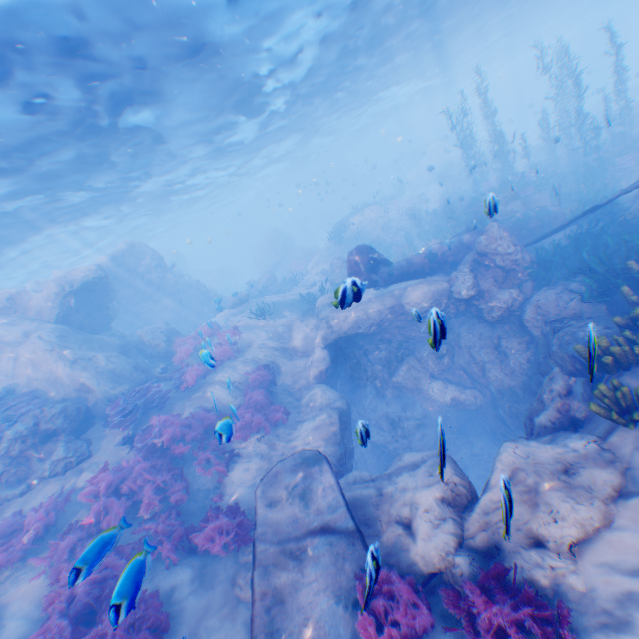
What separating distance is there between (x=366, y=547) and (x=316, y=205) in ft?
177

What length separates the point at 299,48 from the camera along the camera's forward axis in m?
15.7

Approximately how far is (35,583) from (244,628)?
5.51m

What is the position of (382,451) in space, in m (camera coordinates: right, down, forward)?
(3.07, 6.41, 15.48)

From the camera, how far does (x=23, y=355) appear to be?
45.5 feet

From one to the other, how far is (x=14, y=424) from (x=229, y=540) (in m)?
9.86

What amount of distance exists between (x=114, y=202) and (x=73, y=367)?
53.2ft

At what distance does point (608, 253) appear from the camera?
33.2 feet

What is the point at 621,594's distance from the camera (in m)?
3.84

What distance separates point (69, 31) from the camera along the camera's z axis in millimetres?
8719

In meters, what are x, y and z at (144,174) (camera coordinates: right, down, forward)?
(-11.91, -9.88, 21.72)

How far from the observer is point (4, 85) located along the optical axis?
30.7ft

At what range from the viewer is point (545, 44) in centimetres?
5881

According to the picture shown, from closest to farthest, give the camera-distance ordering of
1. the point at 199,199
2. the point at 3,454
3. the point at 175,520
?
the point at 175,520, the point at 3,454, the point at 199,199

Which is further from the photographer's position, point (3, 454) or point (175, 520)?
point (3, 454)

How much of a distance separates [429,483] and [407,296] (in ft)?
28.7

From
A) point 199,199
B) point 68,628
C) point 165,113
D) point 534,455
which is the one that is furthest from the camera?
point 199,199

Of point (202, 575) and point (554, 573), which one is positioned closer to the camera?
point (554, 573)

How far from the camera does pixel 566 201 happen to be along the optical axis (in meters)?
17.2

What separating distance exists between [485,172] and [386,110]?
952 inches

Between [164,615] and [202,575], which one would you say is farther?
[202,575]

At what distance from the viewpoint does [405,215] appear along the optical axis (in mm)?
29609

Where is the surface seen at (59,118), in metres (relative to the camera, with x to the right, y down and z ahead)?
(-9.72, -7.52, 11.94)
